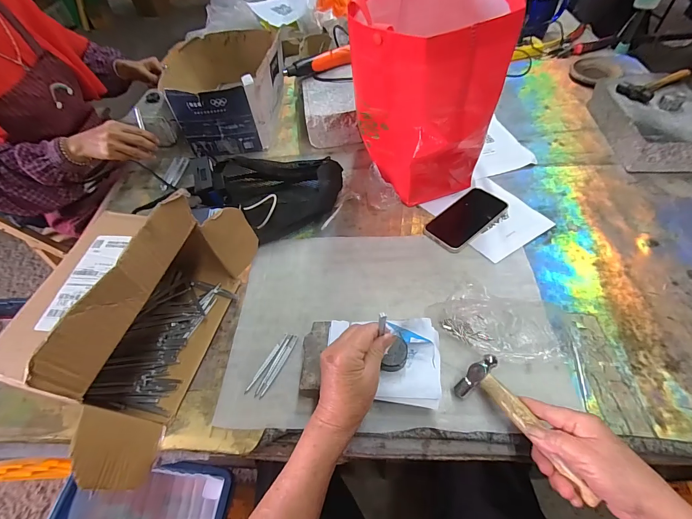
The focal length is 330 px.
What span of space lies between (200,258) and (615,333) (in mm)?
598

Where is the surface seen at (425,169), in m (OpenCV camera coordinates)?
(0.131, -0.148, 0.550)

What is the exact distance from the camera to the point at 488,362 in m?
0.395

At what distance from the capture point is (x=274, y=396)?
1.402 feet

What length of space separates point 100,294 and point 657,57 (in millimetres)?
2433

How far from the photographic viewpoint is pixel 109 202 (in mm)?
672

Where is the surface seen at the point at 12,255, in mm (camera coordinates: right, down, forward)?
(-1228, -15, 1224)

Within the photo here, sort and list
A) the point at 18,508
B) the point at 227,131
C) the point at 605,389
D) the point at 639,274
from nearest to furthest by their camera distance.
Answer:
1. the point at 605,389
2. the point at 639,274
3. the point at 227,131
4. the point at 18,508

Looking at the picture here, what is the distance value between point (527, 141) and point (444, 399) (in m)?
0.548

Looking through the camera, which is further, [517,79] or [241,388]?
[517,79]

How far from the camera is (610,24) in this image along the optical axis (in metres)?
1.531

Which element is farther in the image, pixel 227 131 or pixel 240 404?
pixel 227 131

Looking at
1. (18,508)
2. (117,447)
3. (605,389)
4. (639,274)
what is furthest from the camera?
(18,508)

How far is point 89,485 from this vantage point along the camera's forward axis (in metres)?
0.295

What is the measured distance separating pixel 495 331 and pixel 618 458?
0.187m

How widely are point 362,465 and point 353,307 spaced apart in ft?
1.798

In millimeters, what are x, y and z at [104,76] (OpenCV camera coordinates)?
(-629, -476, 867)

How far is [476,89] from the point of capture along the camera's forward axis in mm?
447

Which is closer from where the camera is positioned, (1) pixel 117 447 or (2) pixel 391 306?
(1) pixel 117 447

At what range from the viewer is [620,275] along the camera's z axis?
0.487 metres

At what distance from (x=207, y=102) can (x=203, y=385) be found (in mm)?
509

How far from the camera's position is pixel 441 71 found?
0.412 meters

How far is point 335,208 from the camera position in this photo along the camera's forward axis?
607 millimetres
